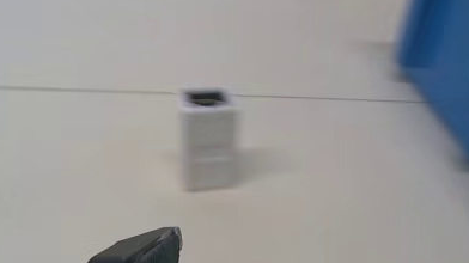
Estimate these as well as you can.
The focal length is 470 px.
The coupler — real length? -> roughly 38 millimeters
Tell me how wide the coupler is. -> roughly 20 millimeters
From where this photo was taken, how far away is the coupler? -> roughly 170 millimeters
